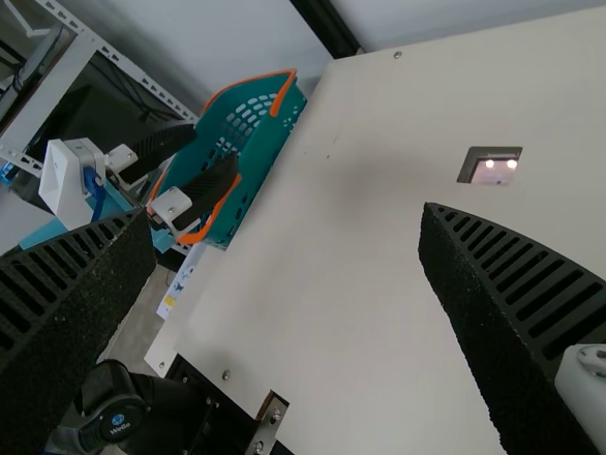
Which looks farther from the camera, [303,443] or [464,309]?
[303,443]

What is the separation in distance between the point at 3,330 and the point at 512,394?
3.54 inches

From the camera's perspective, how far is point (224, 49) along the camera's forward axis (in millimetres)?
1027

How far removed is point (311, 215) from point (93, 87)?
92.3 cm

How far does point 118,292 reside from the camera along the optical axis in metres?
0.101

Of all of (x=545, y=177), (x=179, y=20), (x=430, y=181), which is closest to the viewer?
(x=545, y=177)

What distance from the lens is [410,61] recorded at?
24.73 inches

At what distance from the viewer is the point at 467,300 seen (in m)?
0.089

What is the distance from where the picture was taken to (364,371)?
43.5 cm

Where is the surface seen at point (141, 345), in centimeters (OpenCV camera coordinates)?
(-85.4, 62.5, 216.2)

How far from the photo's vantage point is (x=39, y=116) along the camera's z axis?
1.047 meters

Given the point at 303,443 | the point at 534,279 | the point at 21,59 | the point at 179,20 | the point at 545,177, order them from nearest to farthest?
the point at 534,279
the point at 545,177
the point at 303,443
the point at 179,20
the point at 21,59

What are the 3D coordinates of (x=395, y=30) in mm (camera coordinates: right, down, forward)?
(162, -344, 697)

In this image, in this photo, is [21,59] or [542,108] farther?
[21,59]

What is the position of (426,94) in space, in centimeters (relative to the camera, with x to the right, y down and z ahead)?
(17.6, -18.9, 57.0)

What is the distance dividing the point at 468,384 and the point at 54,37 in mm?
1207

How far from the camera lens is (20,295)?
0.255 feet

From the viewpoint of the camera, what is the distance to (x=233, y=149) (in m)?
0.961

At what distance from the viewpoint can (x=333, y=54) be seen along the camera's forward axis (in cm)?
77.1

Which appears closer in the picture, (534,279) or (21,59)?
(534,279)

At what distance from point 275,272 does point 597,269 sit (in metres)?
0.393

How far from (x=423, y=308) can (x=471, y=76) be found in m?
0.323

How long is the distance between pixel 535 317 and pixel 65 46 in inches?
50.99
